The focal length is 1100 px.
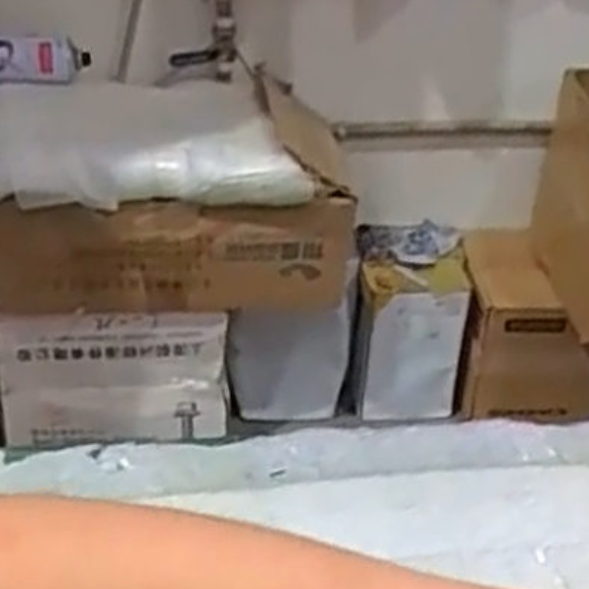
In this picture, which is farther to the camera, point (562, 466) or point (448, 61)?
point (448, 61)

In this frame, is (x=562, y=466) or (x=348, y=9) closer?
(x=562, y=466)

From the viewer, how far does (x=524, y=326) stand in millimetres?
1753

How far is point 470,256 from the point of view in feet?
6.155

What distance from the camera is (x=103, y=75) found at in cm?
168.2

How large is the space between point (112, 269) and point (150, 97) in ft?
0.902

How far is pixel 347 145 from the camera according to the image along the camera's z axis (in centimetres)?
185.8

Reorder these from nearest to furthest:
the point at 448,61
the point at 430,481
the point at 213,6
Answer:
the point at 430,481 → the point at 213,6 → the point at 448,61

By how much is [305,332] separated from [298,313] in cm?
5.3

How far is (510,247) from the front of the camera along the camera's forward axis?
1.902m

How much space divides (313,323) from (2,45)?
60.3 centimetres

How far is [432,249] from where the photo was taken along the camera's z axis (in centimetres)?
186.1

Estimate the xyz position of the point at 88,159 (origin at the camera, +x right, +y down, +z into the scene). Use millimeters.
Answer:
(-274, -176, 1493)

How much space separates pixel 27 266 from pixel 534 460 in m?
1.140

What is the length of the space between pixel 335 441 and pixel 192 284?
3.490ft

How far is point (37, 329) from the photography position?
63.83 inches

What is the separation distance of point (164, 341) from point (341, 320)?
10.79 inches

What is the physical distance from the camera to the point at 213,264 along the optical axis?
158.8 centimetres

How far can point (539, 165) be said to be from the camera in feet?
6.097

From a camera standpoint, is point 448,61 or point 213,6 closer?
point 213,6

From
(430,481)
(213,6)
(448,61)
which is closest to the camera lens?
(430,481)

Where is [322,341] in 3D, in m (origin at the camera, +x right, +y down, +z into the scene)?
(0.043, 0.076, 1.728)

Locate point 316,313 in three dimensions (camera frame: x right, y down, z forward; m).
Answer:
(0.033, 0.030, 1.681)
